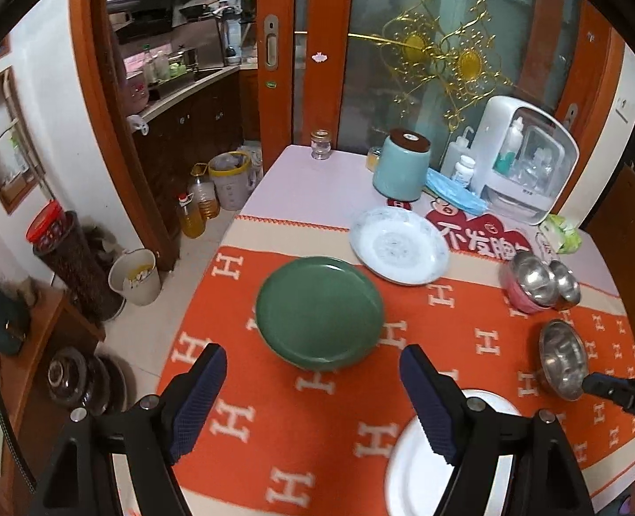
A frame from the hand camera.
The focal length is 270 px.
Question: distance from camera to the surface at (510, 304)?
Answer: Around 40.1 cm.

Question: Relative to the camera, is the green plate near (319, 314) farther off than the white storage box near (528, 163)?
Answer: No

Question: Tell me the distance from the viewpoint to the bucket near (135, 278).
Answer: Close to 115.6 cm.

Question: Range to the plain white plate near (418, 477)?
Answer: I'd say 21.6 cm.

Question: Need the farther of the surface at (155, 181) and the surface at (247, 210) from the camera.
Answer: the surface at (155, 181)

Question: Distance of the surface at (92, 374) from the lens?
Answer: Somewhere near 68.0 cm.

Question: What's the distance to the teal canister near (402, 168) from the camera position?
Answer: The teal canister near (402, 168) sits about 49.9 cm away.

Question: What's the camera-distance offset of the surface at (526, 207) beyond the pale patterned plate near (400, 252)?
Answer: Around 8.3 cm deeper.

